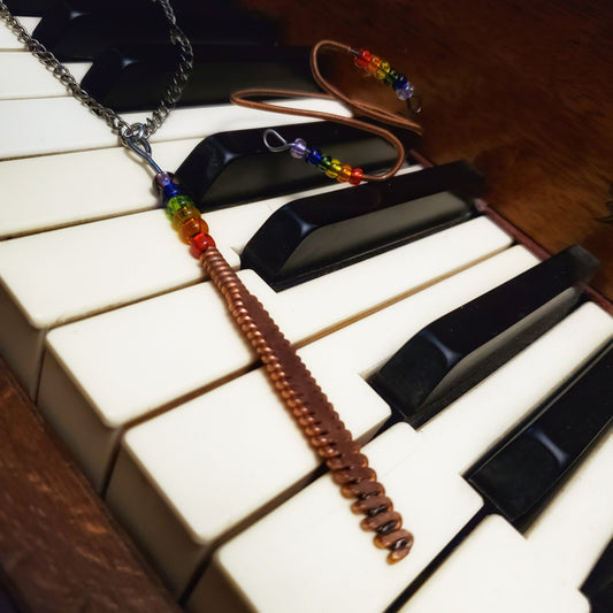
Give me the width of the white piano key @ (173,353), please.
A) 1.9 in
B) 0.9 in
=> B
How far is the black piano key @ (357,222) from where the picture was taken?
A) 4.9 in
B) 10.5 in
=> B
